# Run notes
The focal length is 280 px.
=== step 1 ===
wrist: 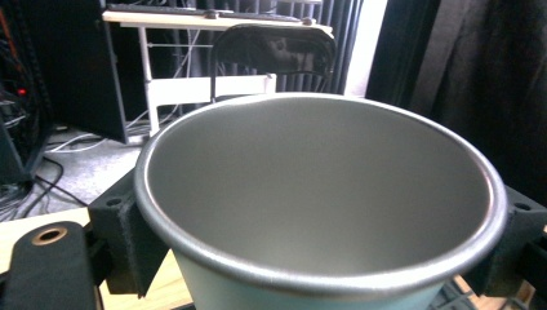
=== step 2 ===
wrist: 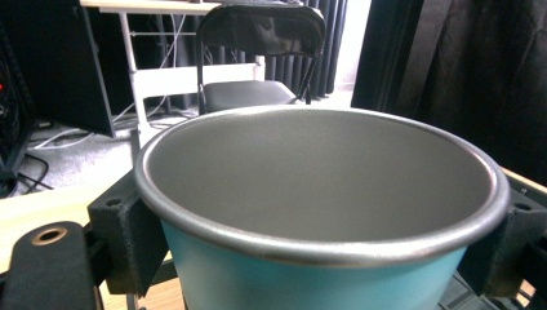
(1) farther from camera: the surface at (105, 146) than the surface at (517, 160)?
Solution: Yes.
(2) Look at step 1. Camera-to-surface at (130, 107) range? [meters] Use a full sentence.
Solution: The distance between the lens and the surface at (130, 107) is 1.79 m.
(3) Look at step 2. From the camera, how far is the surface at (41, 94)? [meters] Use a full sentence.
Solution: The camera sees the surface at (41, 94) at a depth of 1.50 m.
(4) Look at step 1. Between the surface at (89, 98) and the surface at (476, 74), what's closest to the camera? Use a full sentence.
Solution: Out of the surface at (89, 98) and the surface at (476, 74), closest to the camera is the surface at (476, 74).
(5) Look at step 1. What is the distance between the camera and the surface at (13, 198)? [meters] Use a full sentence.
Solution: The surface at (13, 198) is at a depth of 1.21 m.
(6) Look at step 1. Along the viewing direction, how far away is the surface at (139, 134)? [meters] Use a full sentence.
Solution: The distance from the camera to the surface at (139, 134) is 1.82 m.
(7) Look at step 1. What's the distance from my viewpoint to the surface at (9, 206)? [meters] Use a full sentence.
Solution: The camera is separated from the surface at (9, 206) by 1.19 m.
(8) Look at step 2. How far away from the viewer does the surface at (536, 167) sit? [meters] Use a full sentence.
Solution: The surface at (536, 167) has a depth from the camera of 1.02 m.
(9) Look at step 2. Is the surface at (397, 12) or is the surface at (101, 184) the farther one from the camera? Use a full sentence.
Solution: From the camera's viewpoint, the farther of the surface at (397, 12) and the surface at (101, 184) is the surface at (397, 12).
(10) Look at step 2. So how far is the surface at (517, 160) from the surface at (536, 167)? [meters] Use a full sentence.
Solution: From the surface at (517, 160) to the surface at (536, 167) it is 0.06 m.
